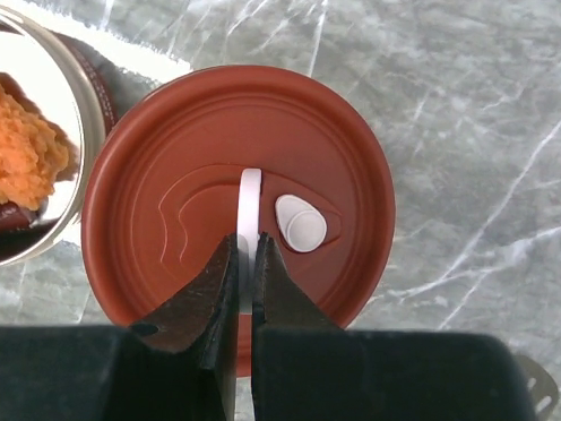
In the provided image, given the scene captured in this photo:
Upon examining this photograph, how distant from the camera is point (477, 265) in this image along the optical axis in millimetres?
272

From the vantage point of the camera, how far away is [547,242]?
0.897 feet

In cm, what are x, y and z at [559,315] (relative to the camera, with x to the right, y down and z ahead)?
(17.5, 6.5, 28.6)

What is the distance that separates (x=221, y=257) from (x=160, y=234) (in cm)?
4.7

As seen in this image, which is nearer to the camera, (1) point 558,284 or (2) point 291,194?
(2) point 291,194

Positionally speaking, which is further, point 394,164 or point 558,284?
point 558,284

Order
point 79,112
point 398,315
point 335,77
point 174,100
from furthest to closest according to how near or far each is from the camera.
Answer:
point 398,315 → point 335,77 → point 79,112 → point 174,100

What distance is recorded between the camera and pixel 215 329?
0.076m

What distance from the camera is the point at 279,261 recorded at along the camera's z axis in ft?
0.388

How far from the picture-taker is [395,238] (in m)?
0.261

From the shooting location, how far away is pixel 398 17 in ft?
0.766

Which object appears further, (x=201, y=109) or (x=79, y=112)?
(x=79, y=112)

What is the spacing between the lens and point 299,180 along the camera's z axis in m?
0.160

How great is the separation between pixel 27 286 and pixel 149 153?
0.147 meters

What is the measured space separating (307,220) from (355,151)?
31 millimetres

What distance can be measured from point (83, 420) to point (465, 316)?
283 millimetres

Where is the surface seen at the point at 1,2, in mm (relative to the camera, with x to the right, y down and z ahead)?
(-138, -103, 210)

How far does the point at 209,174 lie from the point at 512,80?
0.191 metres

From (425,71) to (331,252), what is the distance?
0.427 feet

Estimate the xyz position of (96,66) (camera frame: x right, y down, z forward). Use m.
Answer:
(-0.094, -0.074, 0.222)

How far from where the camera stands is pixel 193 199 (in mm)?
155

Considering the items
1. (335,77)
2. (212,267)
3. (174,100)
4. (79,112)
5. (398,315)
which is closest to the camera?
(212,267)

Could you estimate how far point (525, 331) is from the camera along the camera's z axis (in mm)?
286
